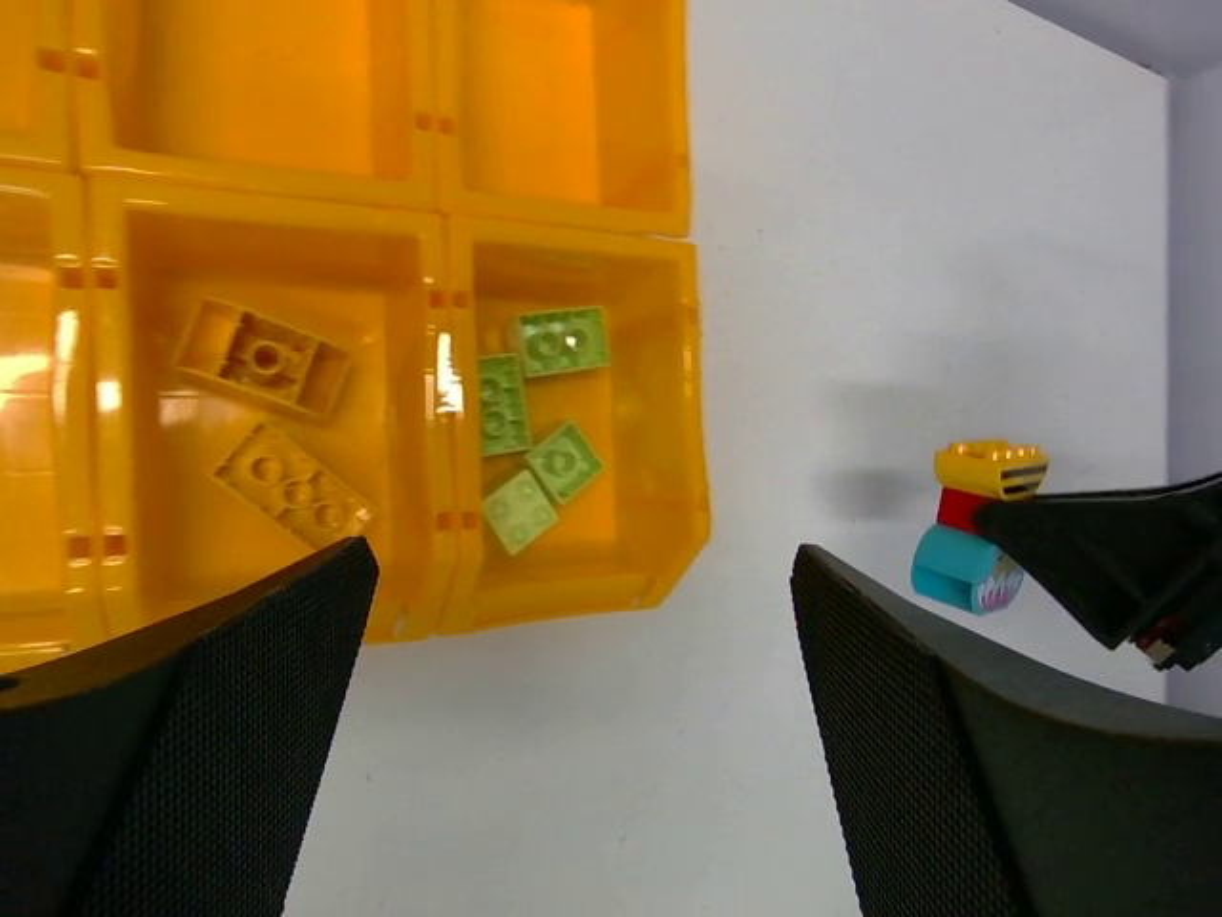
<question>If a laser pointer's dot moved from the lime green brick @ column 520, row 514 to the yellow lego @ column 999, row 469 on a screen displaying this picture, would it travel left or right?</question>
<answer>right</answer>
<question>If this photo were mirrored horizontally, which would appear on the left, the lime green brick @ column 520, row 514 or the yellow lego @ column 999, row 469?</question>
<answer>the yellow lego</answer>
